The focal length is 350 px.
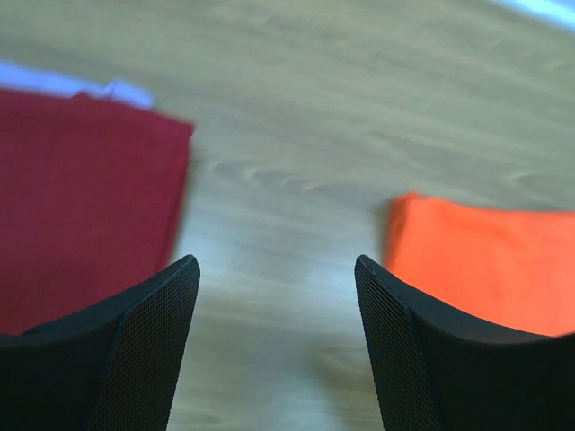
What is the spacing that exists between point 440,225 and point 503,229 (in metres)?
0.07

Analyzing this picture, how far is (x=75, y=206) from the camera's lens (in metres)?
0.25

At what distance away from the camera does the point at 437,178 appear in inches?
14.82

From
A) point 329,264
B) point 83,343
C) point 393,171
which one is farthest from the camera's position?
point 393,171

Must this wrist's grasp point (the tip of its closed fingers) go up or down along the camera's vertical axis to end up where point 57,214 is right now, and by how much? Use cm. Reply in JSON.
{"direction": "up", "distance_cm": 2.3}

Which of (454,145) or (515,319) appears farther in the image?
(454,145)

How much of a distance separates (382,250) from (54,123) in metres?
0.29

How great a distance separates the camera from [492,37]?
0.43 metres

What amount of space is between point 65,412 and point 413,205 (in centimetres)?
31.0

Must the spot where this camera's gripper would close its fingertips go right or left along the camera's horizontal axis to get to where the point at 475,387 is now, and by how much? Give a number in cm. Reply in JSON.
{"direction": "right", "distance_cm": 3.6}

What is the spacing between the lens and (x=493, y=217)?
346mm

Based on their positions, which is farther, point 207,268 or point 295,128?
point 295,128

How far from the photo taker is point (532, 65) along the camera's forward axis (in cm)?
43.8

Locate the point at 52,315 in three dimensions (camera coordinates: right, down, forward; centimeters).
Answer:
(-15.9, 6.4, 23.3)

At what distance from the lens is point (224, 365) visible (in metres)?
0.29

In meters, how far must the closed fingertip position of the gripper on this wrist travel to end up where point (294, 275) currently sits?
0.18

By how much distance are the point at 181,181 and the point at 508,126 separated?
378mm

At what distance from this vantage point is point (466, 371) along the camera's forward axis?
57mm

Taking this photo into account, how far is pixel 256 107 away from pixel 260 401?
0.27 metres

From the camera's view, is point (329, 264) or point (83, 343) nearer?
point (83, 343)

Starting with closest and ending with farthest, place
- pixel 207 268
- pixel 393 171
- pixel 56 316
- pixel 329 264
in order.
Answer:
pixel 56 316
pixel 207 268
pixel 329 264
pixel 393 171

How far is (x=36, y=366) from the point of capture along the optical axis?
5.5 cm

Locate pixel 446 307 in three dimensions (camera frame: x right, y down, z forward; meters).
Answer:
(0.040, 0.023, 0.090)

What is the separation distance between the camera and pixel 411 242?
0.33 metres

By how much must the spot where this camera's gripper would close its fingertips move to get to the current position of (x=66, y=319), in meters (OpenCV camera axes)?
(-0.047, 0.005, -0.067)

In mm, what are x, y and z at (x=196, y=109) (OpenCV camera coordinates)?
(-88, -104, 330)

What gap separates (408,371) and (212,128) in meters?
0.29
